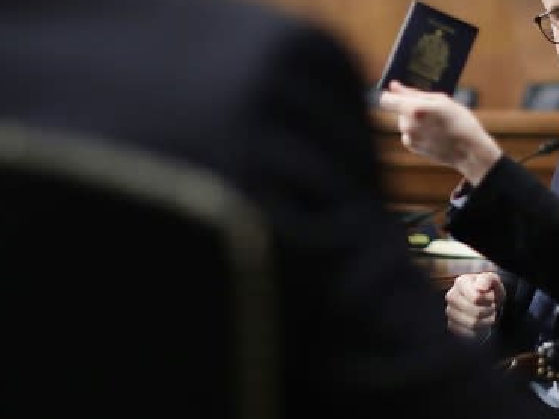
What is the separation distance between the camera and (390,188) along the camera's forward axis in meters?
0.79

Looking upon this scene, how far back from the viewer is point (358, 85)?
749 millimetres

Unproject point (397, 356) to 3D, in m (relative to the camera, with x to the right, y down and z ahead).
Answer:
(0.06, 0.07, 0.72)

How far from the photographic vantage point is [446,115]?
1.78 metres

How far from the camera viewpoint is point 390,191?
31.3 inches

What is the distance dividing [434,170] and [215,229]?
455 cm

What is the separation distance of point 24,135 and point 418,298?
0.72 feet

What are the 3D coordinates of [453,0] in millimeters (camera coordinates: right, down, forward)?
(938, -1125, 7665)

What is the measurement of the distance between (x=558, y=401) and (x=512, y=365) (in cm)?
15

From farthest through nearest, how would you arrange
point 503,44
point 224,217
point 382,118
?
point 503,44 → point 382,118 → point 224,217

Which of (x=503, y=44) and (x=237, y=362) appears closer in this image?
(x=237, y=362)

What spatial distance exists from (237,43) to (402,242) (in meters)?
0.15

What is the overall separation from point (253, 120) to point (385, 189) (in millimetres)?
110

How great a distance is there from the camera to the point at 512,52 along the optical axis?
7.62 meters

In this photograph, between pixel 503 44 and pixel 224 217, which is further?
pixel 503 44

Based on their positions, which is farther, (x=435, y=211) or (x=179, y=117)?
(x=435, y=211)

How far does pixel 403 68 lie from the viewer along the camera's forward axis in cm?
189

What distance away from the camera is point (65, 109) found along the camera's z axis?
692 mm

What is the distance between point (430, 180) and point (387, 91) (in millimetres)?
3373

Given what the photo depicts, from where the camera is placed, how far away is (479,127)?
5.87 ft

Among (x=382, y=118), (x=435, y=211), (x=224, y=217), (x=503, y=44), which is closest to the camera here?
(x=224, y=217)

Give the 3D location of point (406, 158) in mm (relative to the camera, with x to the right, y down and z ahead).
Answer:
(462, -187, 5180)

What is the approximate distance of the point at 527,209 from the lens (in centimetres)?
186
